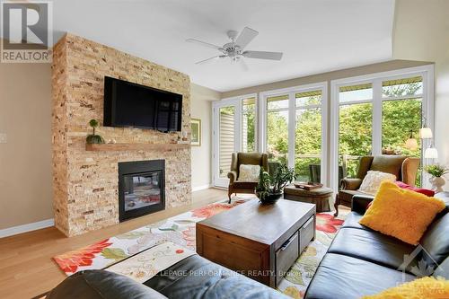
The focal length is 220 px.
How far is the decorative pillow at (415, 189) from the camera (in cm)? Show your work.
Edges: (396, 183), (434, 194)
Actual span ≈ 36.7 cm
Apparent span = √((434 - 396)² + (194 - 183)²) = 40 px
Depth = focal length × actual span / apparent span = 220 × 36.7 / 40 = 201.9 cm
